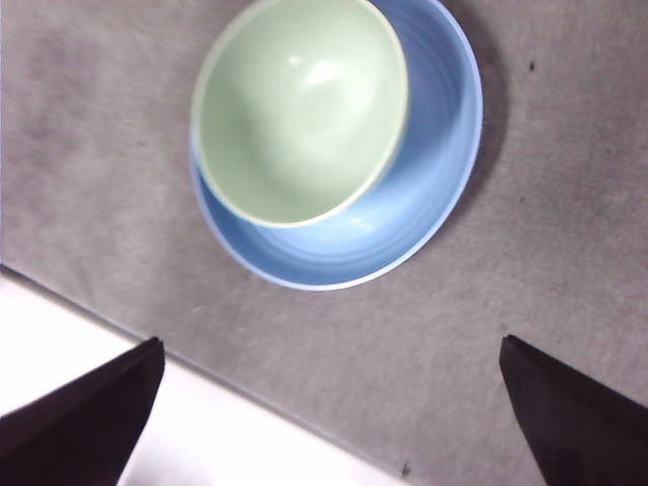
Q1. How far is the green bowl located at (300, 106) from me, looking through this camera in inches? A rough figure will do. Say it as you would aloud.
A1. twelve inches

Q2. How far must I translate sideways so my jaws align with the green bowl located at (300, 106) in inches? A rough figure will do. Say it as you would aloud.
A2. left by one inch

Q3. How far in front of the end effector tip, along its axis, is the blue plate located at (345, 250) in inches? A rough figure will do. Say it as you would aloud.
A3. seven inches

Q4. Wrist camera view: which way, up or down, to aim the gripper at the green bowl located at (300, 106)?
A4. up

